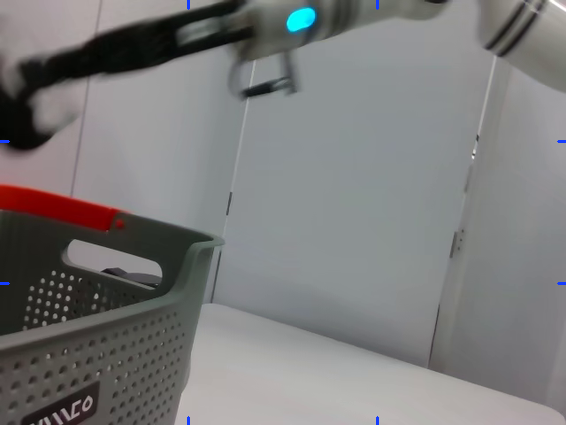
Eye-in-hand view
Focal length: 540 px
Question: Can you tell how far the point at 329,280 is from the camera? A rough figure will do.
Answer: About 94 cm

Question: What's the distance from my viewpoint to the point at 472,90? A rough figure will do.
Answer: About 87 cm

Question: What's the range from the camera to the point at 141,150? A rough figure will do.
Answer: About 72 cm

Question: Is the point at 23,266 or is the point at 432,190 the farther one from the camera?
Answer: The point at 432,190

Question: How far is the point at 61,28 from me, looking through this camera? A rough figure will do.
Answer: About 56 cm

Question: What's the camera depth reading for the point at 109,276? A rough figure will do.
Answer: About 51 cm

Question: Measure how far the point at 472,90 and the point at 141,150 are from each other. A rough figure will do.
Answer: About 53 cm

